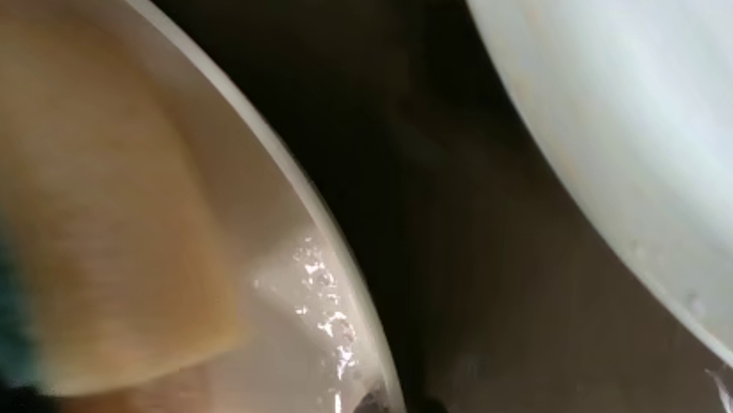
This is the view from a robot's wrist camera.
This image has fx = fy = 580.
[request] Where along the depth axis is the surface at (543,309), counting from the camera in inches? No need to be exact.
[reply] I'd say 4 inches.
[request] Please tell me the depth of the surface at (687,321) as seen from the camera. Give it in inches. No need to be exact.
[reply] It's about 3 inches away.
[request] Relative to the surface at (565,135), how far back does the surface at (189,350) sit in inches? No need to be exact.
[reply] About 1 inch.
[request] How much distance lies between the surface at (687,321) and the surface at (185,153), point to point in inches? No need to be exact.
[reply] That's roughly 3 inches.
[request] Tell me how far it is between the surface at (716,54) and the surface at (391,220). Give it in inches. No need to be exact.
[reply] Close to 2 inches.
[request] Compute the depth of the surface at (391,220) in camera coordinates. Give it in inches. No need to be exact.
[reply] The depth is 4 inches.
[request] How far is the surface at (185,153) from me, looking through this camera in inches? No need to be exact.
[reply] Estimated at 4 inches.
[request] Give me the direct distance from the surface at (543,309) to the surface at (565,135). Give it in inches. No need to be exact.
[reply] Roughly 1 inch in a straight line.
